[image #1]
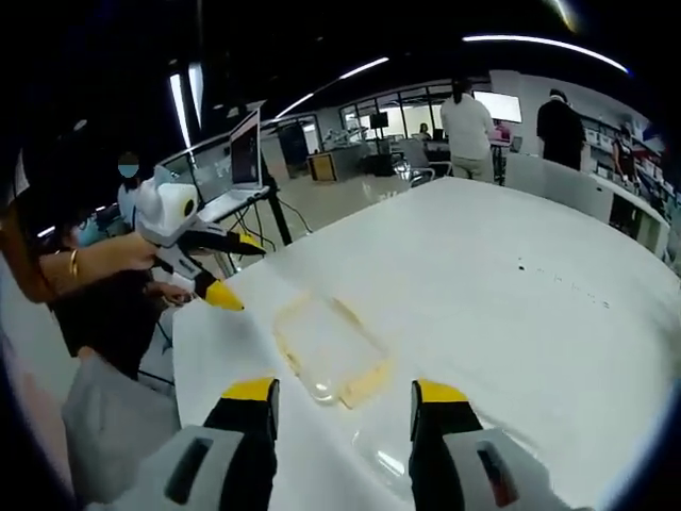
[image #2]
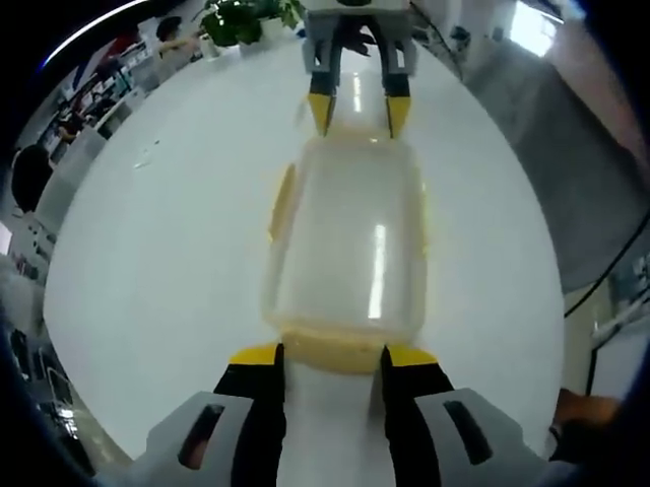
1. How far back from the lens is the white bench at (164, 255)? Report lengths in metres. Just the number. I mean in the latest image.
0.17
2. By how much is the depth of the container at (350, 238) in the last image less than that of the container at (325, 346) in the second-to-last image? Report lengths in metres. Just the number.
0.14
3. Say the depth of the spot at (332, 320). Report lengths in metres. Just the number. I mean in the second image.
0.13
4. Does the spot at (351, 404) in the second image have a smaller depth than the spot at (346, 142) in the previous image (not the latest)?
yes
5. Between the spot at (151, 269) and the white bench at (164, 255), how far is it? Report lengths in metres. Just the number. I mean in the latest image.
0.02
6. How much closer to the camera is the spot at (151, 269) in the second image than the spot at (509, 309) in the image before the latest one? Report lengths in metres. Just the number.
0.09
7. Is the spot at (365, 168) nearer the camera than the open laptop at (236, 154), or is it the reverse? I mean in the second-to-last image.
open laptop at (236, 154)
